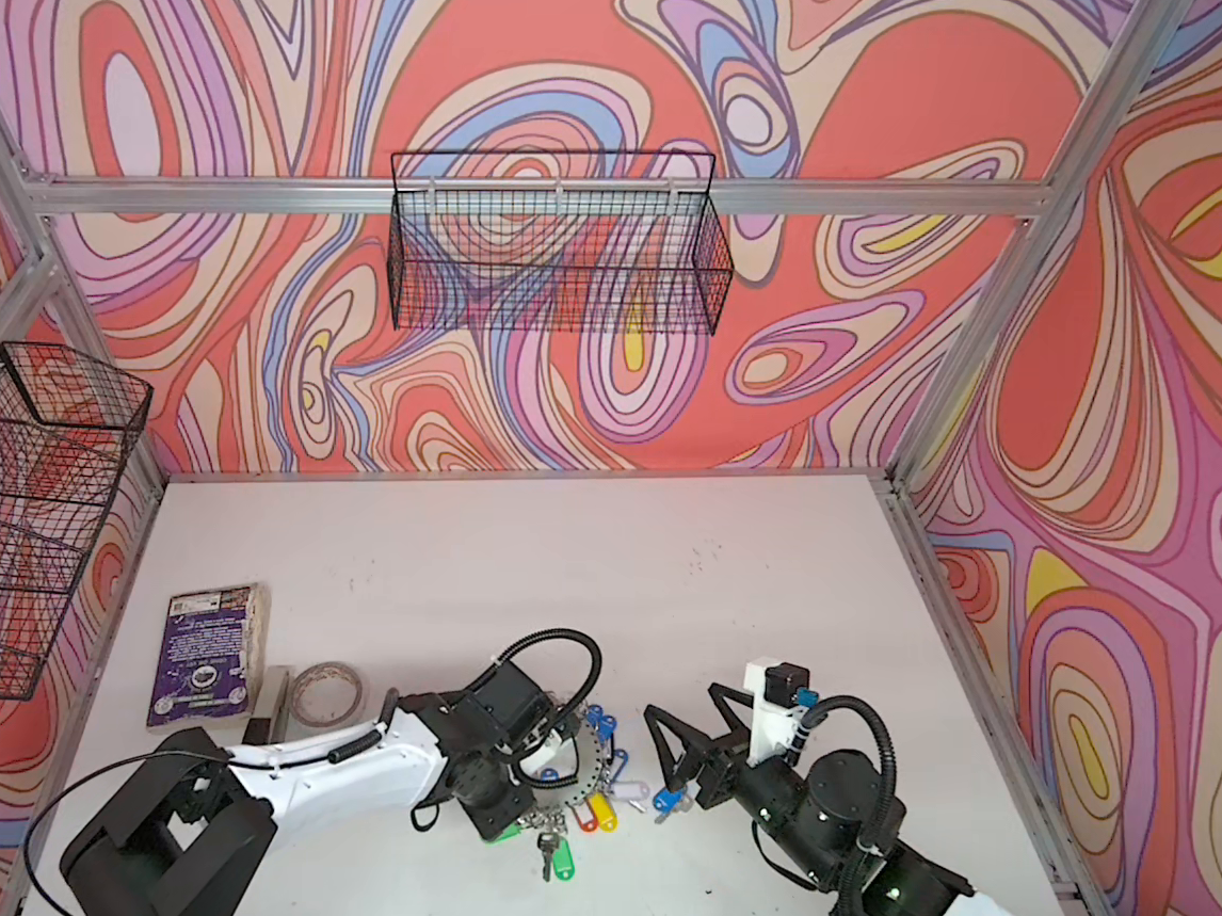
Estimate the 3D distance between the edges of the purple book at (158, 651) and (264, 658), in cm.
14.0
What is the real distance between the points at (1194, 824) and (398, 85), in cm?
111.1
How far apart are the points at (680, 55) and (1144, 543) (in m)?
0.709
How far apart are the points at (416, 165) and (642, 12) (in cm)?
29.1
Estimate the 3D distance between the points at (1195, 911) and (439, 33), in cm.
115.8
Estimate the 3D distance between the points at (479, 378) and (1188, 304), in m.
0.806
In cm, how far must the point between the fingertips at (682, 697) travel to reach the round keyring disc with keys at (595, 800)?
19.5
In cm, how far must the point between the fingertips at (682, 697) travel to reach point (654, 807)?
18.9
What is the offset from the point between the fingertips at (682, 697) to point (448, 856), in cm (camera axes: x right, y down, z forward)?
-24.0, 18.9, 7.7
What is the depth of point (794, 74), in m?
0.859
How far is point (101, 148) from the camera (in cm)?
89.1
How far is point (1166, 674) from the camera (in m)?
0.785
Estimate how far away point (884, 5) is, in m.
0.812
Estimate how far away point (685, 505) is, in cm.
121.4
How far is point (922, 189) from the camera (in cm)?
95.6
